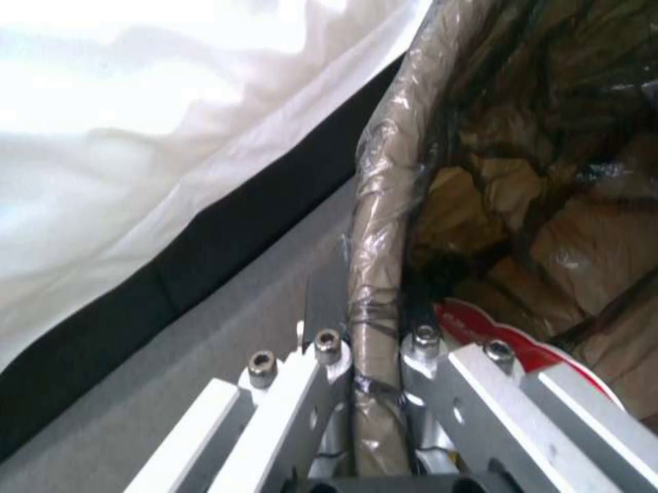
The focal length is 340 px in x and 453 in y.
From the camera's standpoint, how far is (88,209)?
0.854ft

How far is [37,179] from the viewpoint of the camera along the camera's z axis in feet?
0.75

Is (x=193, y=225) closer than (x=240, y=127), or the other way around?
(x=240, y=127)

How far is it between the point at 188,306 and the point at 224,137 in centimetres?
19.6

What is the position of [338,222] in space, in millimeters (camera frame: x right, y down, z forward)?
(16, -30, 517)

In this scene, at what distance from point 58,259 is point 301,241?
293mm

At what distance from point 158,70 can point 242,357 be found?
10.73 inches

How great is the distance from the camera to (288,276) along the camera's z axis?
1.545ft

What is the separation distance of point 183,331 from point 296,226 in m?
0.19

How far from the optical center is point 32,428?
1.152ft

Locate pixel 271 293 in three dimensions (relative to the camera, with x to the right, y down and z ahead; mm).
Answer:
(-76, 46, 456)

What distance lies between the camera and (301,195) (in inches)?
19.47

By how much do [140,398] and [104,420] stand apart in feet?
0.12

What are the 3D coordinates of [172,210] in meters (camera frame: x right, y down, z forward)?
(-0.151, -0.028, 0.322)

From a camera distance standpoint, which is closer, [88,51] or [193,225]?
[88,51]

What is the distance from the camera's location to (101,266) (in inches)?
11.74

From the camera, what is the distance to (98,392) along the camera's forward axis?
0.38 meters

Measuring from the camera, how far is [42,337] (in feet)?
1.07

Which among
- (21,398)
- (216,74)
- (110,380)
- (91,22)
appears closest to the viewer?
(91,22)

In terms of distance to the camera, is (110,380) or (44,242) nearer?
(44,242)

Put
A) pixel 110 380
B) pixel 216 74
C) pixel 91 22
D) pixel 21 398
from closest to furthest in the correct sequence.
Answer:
pixel 91 22
pixel 216 74
pixel 21 398
pixel 110 380

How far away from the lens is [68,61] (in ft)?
0.73

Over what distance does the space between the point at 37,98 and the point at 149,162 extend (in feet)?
0.25
